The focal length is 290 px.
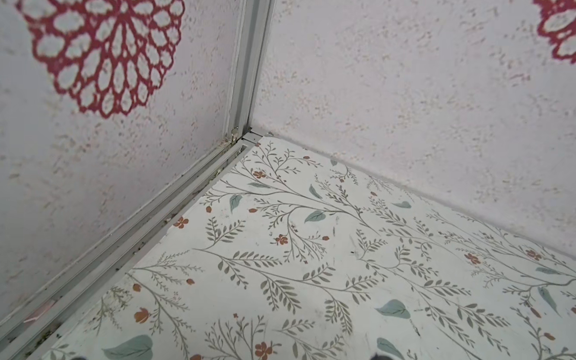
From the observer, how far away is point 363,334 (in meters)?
0.247

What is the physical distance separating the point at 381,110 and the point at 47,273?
45.8 centimetres

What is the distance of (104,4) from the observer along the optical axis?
21.7 centimetres

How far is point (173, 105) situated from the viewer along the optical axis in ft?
1.128

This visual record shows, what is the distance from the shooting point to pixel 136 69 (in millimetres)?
269

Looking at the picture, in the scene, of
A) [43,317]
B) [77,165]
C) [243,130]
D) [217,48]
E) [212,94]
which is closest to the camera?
[43,317]

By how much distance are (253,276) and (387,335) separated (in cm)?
12.2

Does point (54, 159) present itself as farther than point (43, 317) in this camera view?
Yes

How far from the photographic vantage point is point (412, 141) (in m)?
0.467

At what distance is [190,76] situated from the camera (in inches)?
14.15

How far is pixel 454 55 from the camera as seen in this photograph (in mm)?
410

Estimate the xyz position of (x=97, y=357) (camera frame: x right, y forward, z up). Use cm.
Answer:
(-13.0, 16.9, -11.4)

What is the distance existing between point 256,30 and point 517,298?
442 millimetres

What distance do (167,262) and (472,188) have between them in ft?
1.428

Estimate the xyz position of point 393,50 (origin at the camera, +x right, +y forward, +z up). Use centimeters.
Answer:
(13.1, 42.6, 15.6)

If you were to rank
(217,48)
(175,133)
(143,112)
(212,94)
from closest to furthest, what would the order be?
(143,112) < (175,133) < (217,48) < (212,94)

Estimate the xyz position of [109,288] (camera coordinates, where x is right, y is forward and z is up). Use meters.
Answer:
(-0.145, 0.208, -0.083)

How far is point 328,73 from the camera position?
46.2 centimetres

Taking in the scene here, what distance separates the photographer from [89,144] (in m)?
0.242

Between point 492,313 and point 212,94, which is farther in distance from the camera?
point 212,94

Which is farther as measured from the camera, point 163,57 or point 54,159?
point 163,57

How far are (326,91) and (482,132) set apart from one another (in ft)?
0.683

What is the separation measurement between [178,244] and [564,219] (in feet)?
1.640
